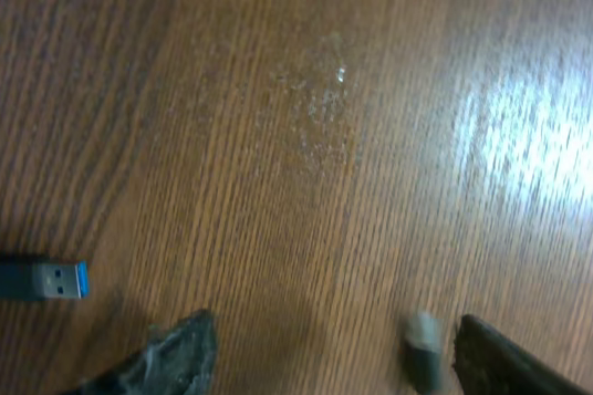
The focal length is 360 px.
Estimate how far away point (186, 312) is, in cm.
13.1
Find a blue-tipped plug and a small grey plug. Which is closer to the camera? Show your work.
Blue-tipped plug: at (43, 279), depth ≈ 11.6 cm
Small grey plug: at (422, 349), depth ≈ 14.4 cm
Compare the depths: 11.6 < 14.4
Closer: blue-tipped plug
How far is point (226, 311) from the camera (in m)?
0.133
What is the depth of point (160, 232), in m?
0.130
